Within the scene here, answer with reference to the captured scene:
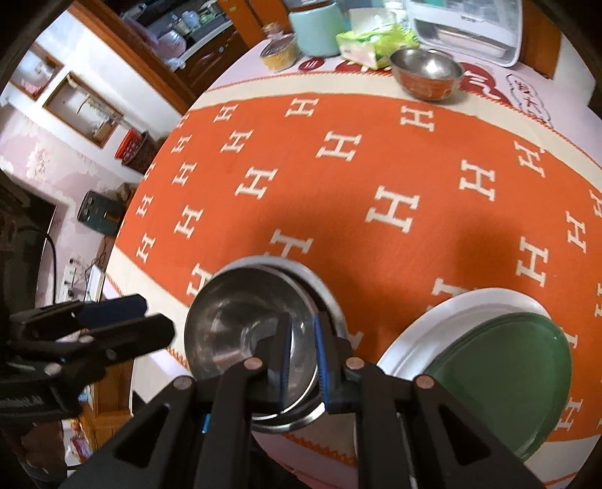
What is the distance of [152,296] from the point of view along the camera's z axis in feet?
0.979

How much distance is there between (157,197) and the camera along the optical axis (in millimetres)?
366

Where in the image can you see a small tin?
(278, 53)

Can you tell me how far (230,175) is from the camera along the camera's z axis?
0.307 meters

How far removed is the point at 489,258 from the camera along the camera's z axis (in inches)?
6.70

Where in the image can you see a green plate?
(504, 380)

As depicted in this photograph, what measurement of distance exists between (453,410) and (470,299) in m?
0.142

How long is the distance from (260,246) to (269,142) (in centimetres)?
16.2

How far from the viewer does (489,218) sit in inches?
7.01

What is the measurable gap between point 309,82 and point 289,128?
0.430 feet

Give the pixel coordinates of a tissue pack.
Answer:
(376,43)

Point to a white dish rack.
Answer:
(467, 26)

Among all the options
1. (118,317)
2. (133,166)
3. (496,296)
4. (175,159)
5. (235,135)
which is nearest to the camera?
(118,317)

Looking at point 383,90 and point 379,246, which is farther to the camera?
point 383,90

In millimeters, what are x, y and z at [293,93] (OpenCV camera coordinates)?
(-14, -285, 323)

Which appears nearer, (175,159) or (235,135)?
(235,135)

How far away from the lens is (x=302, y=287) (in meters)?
0.171

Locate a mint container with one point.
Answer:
[318, 28]

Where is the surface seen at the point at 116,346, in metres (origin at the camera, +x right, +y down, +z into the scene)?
(-0.082, 0.039, 0.071)

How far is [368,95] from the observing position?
271 mm

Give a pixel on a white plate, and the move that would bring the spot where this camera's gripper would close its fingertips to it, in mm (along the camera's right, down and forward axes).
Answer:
(424, 331), offset (99, 23, 33)

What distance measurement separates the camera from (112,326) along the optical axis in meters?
0.077
